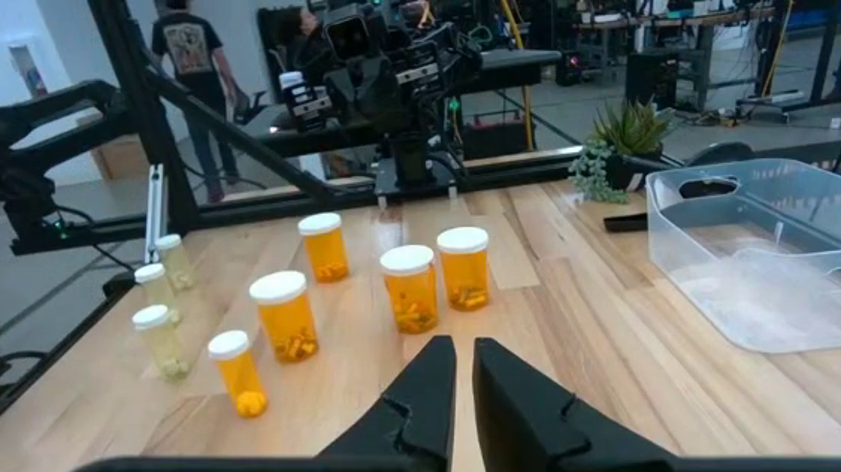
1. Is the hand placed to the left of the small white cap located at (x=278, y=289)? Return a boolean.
False
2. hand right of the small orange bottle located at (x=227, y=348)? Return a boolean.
True
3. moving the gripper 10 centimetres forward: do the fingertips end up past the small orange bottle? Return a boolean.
False
